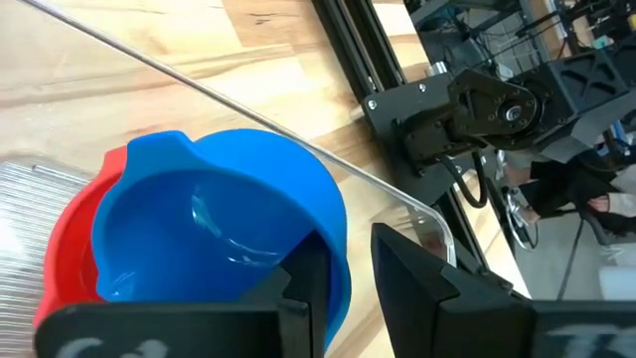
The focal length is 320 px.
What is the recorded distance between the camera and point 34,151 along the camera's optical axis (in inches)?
6.30

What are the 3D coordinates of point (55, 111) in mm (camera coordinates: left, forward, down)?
(142, 170, -38)

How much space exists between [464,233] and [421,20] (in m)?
1.73

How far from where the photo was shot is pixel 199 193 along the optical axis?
11.9cm

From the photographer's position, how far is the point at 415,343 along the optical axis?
6.9 centimetres

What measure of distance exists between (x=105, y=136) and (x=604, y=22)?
251.7 centimetres

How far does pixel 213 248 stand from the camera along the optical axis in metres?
0.13

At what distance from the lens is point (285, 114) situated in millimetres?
269

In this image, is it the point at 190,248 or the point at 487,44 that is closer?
the point at 190,248

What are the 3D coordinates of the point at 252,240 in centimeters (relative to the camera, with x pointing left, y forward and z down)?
(2.7, 12.9, 2.3)

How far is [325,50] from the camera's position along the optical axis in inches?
12.67

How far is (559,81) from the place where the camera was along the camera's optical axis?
226 mm

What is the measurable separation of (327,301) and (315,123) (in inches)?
8.83

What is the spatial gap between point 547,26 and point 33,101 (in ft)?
5.18

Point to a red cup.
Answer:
(75, 250)

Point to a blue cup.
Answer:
[214, 224]

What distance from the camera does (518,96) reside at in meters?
0.24

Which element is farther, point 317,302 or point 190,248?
point 190,248

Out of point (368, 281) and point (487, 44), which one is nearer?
point (368, 281)
